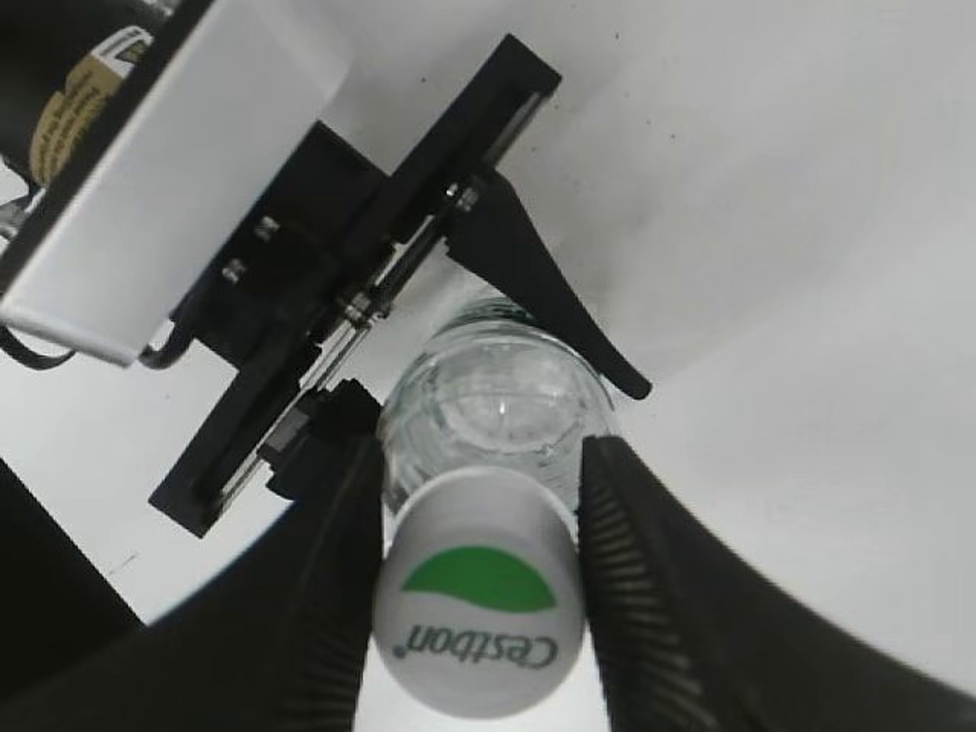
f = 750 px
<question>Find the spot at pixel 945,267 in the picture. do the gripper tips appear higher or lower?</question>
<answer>Lower</answer>
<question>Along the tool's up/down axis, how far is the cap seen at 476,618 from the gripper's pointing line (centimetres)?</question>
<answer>Down: 0.7 centimeters</answer>
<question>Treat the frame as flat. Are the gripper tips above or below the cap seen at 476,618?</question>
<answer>Above</answer>
